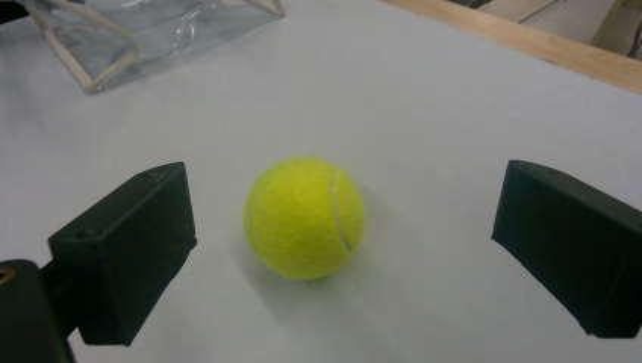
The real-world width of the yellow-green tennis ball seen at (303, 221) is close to 0.061 metres.
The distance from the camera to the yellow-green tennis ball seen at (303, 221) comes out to 0.153 metres.
